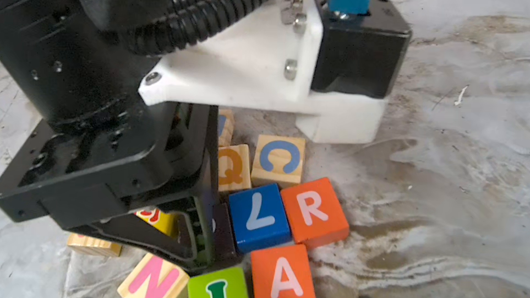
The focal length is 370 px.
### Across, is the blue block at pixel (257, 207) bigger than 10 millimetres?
Yes

